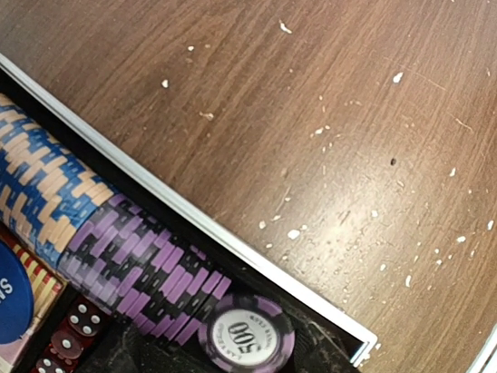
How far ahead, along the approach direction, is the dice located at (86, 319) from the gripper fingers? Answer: Around 1.2 centimetres forward.
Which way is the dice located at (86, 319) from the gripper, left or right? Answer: Left, judging by the image.
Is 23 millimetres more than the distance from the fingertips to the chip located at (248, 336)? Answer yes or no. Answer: Yes.
